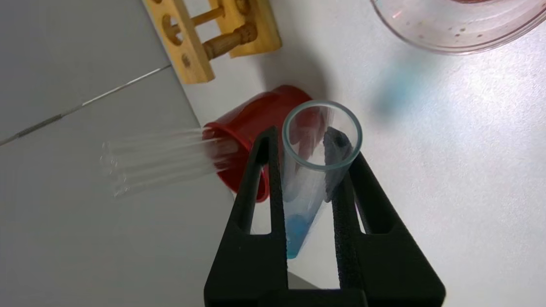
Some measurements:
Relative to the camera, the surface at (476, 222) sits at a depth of 24.5 centimetres.
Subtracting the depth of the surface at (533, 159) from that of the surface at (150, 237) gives 26.5 centimetres.
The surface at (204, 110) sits 44.7 centimetres from the camera.
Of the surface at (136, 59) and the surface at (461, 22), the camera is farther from the surface at (136, 59).
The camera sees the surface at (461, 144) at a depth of 21.9 centimetres.
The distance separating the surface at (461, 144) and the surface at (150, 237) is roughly 41.0 centimetres.
